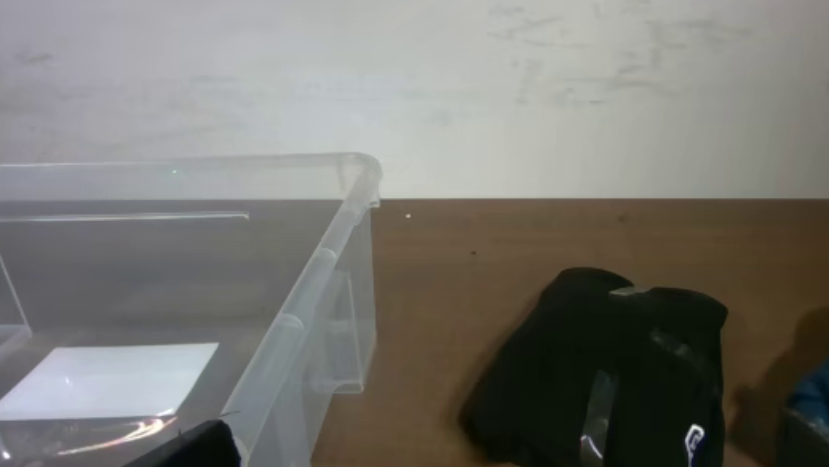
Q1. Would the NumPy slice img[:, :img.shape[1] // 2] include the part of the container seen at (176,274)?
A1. yes

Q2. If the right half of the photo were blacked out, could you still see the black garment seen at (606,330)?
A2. no

